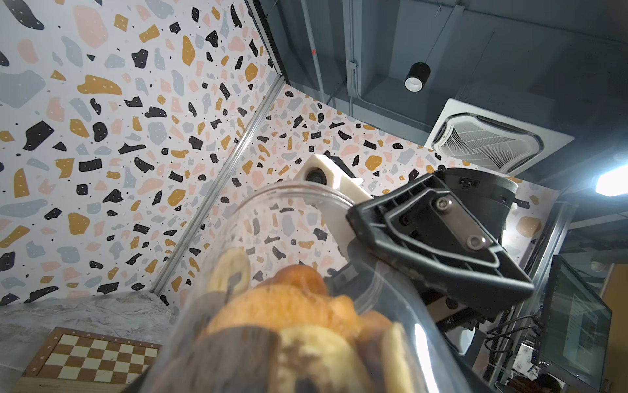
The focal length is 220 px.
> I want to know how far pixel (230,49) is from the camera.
~688 millimetres.
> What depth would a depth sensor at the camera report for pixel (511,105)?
~2085 millimetres.
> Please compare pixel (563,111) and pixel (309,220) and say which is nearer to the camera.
Pixel (309,220).
